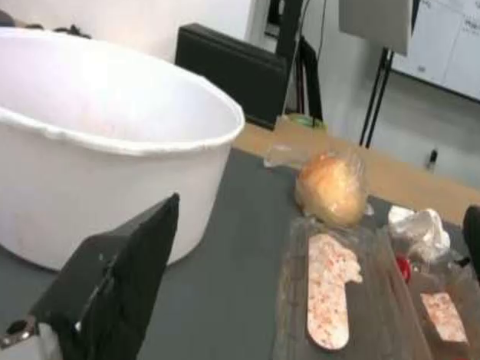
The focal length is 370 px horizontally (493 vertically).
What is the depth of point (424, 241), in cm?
46.1
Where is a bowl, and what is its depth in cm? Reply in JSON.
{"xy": [77, 141], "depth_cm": 22.0}
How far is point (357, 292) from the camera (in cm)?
36.7
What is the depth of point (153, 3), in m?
0.76
